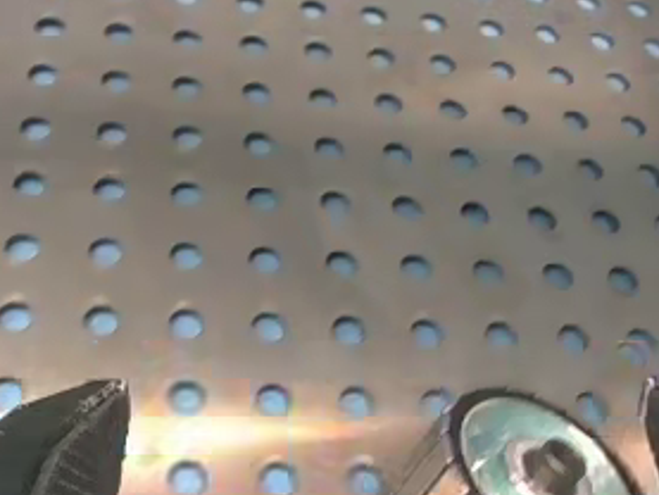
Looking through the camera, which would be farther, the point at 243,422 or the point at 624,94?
the point at 624,94

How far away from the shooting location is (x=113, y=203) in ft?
0.738

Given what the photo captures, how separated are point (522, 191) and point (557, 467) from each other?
110mm

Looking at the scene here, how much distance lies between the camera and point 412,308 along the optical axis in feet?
0.739

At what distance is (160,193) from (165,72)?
1.69 inches

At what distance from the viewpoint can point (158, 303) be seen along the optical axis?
0.690ft

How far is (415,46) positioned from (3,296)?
5.67 inches

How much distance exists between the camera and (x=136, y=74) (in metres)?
0.252

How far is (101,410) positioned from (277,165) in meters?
0.155

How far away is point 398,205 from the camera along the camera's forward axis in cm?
24.7

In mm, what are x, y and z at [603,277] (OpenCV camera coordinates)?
(70, 8, 246)

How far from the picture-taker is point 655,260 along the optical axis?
0.255 metres

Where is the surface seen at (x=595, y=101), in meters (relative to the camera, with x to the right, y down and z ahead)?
(0.079, -0.043, 0.288)

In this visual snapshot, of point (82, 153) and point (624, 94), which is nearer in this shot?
point (82, 153)

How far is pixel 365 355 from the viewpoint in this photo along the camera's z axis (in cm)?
21.4

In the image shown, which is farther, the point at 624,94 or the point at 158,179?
the point at 624,94

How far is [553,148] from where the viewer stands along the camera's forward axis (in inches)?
10.67

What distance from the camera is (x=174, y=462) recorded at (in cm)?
18.8

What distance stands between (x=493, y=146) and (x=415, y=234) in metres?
0.043

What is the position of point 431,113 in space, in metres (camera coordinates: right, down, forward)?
(0.028, -0.037, 0.268)

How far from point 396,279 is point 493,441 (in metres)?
0.072
